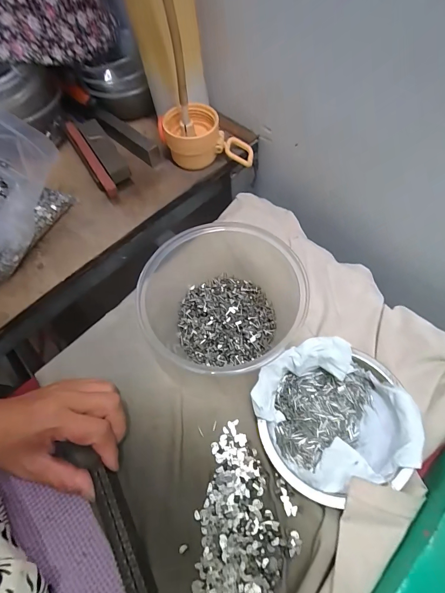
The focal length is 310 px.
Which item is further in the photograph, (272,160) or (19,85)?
(272,160)

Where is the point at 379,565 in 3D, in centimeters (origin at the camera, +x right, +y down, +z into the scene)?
(10.4, 17.9, 20.5)

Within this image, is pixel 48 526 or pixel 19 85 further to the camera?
pixel 19 85

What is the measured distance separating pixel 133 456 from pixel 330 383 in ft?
0.618

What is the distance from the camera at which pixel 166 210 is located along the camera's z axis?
0.368 metres

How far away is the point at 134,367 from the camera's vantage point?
300mm

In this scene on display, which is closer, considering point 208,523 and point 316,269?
point 208,523

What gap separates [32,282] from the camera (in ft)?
1.069

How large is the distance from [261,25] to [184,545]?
1.239 feet

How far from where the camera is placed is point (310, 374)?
292mm

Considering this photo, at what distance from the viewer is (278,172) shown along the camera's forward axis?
0.505 metres

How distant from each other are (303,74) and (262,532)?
0.418 meters

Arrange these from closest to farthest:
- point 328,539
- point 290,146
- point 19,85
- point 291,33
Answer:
1. point 328,539
2. point 291,33
3. point 19,85
4. point 290,146

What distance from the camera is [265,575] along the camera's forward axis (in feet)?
0.733

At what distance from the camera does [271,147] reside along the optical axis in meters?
0.460

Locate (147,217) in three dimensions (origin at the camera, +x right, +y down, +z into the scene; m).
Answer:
(-0.087, -0.090, 0.356)

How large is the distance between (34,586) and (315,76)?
1.625 feet

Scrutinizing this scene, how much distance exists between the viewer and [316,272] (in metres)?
0.350

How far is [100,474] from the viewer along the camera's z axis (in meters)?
0.251

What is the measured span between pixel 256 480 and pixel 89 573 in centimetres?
14.4

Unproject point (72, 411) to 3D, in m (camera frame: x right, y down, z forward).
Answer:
(-0.117, 0.090, 0.241)

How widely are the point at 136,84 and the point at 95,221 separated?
0.597ft

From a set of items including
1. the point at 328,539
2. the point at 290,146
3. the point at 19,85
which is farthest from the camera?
the point at 290,146
